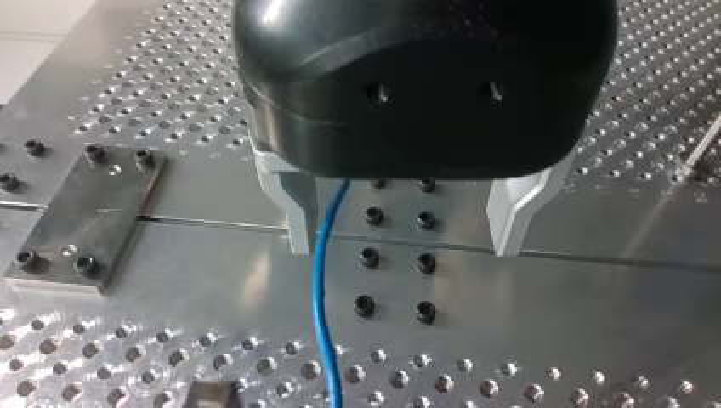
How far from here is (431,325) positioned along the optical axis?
252 millimetres

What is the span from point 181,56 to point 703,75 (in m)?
0.40

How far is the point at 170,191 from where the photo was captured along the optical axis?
0.30m

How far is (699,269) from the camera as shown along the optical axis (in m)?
0.28

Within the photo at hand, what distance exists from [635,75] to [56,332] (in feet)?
1.37

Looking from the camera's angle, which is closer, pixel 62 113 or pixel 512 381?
pixel 512 381

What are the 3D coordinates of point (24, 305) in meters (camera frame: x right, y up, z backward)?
(-0.165, -0.041, -0.250)

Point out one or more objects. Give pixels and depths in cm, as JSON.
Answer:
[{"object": "table", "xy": [596, 288], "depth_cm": 27.0}]

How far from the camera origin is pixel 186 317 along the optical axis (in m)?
0.25

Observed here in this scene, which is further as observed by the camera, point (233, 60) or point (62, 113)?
point (233, 60)

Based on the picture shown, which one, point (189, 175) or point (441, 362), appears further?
point (189, 175)

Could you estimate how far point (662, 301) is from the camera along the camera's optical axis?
0.27m

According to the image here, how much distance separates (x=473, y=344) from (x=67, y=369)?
185 mm

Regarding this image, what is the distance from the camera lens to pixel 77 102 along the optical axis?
0.35m

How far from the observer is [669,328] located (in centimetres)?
25.5

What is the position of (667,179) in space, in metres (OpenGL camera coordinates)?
(0.189, 0.026, -0.325)

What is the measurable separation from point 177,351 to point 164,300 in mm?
30

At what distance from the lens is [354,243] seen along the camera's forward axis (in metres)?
0.28
